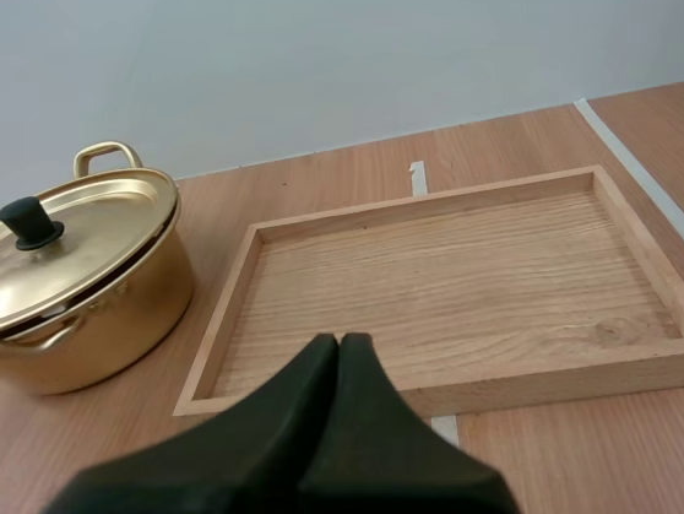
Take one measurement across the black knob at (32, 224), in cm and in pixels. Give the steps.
Actual span ≈ 3.1 cm
Edges: (17, 199), (45, 244)
Span in pixels = √((45 − 17)² + (244 − 199)²) = 53 px
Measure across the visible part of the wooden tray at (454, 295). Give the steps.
Actual span ≈ 26.0 cm
Edges: (206, 330), (677, 272)
Span in pixels = √((677 − 206)² + (330 − 272)²) = 475 px
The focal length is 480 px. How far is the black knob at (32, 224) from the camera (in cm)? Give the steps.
Distance = focal length × actual span / span in pixels = 480 × 3.1 / 53 = 28.1 cm
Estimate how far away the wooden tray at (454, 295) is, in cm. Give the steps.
Distance = focal length × actual span / span in pixels = 480 × 26.0 / 475 = 26.3 cm
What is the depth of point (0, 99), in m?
0.456
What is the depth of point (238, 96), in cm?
45.6
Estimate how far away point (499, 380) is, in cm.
21.8
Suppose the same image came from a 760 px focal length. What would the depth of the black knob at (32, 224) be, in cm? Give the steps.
Distance = focal length × actual span / span in pixels = 760 × 3.1 / 53 = 44.5 cm
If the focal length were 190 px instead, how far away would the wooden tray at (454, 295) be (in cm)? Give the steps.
Distance = focal length × actual span / span in pixels = 190 × 26.0 / 475 = 10.4 cm
